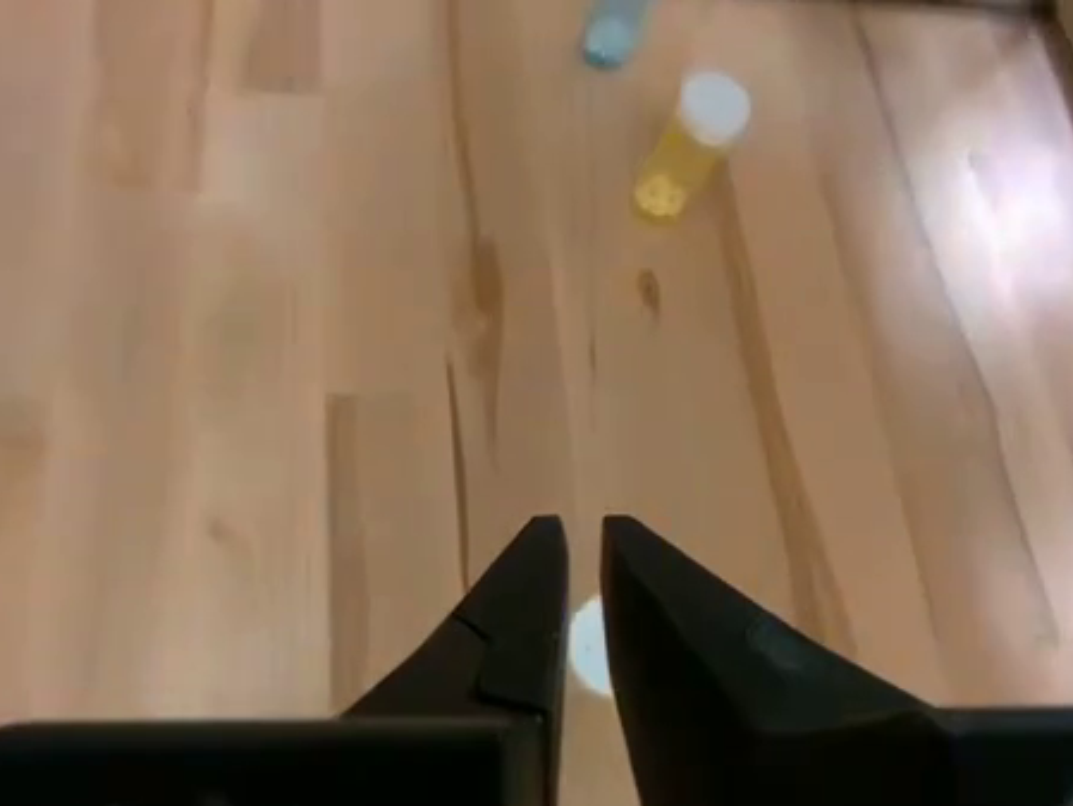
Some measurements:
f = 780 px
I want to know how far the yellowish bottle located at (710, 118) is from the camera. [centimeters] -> 27.3 centimeters.
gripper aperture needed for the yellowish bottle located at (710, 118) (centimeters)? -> I'd estimate 2.3 centimeters.
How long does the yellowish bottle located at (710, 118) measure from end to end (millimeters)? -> Approximately 65 millimeters.
